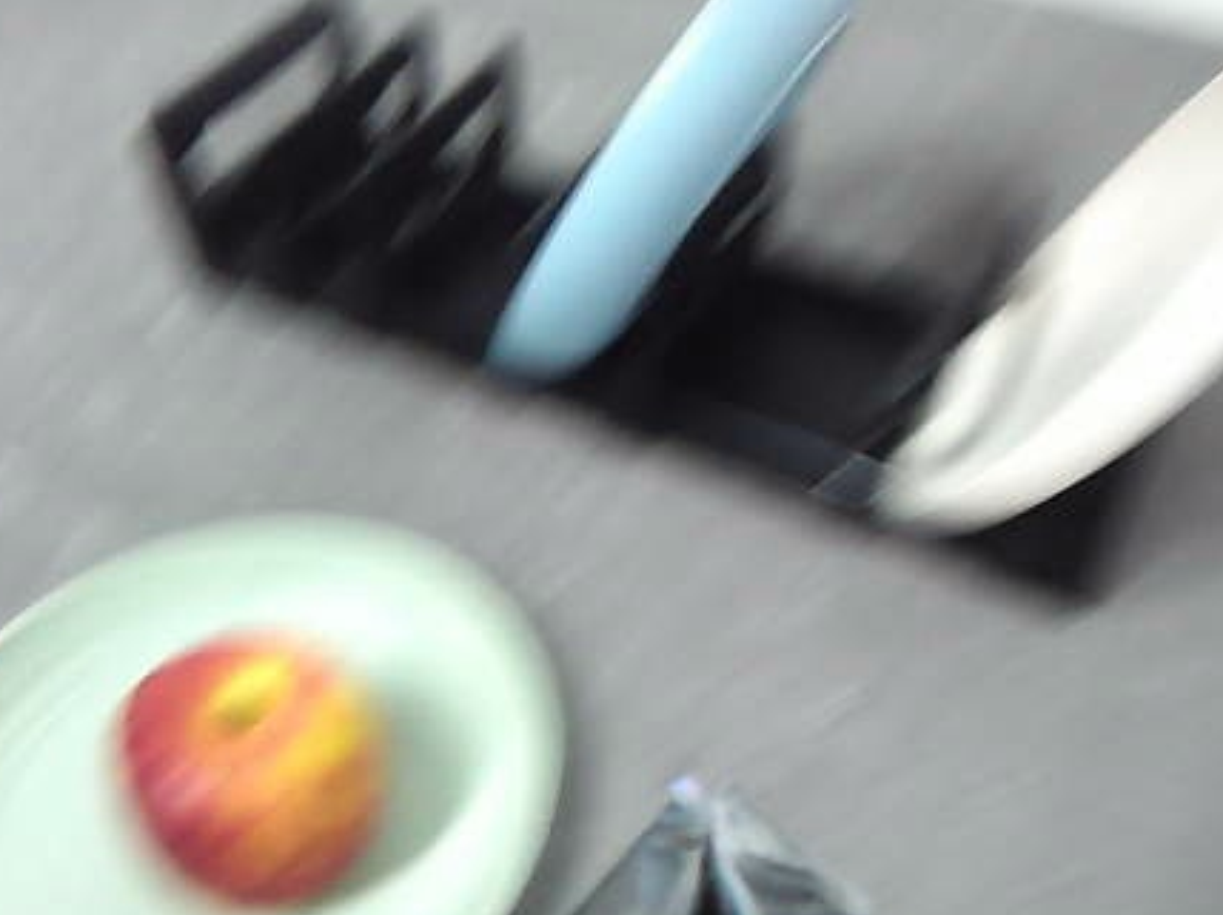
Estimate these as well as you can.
Relative to the camera, the apple sits at a depth of three hundred forty millimetres.
Edge to edge, the apple spans seventy-five millimetres.
